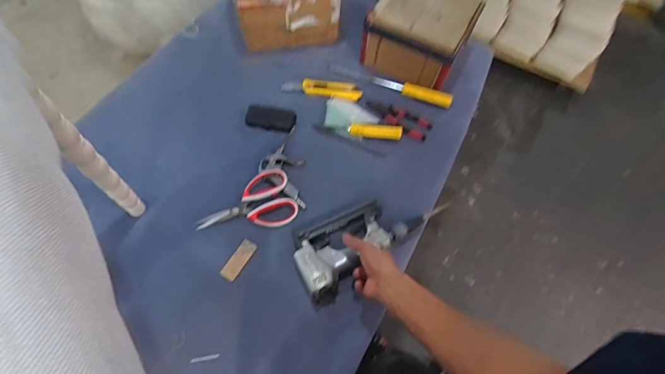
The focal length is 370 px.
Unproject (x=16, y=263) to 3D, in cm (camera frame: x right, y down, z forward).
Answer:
(-15.9, 3.8, 18.4)

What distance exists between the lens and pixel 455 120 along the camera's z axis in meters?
0.87

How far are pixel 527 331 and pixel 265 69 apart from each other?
1472 millimetres

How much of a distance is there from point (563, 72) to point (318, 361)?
1886 millimetres

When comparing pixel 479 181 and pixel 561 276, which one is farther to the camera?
pixel 479 181

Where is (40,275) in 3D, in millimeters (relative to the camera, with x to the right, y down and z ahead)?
(-153, 46, 191)

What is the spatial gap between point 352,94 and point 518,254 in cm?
107.6

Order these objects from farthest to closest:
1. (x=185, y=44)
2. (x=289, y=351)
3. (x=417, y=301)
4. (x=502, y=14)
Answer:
1. (x=502, y=14)
2. (x=185, y=44)
3. (x=289, y=351)
4. (x=417, y=301)

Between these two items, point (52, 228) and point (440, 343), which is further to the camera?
point (440, 343)

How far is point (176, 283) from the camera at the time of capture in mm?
648

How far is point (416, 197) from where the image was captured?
2.738 feet

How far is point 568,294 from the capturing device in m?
1.47

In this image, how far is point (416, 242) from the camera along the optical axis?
71.2 centimetres

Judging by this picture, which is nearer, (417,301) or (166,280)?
(417,301)

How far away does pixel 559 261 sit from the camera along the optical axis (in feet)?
4.79

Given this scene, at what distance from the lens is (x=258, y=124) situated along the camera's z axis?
2.707ft

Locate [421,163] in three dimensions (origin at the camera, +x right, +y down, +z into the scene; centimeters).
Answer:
(20.5, -5.3, 83.9)

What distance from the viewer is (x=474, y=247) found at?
59.62 inches

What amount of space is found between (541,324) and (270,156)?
55.03 inches

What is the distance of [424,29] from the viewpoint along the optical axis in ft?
2.92

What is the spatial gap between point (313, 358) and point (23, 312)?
0.51 meters

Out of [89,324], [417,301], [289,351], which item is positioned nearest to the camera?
[89,324]

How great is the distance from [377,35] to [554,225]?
113.8 centimetres
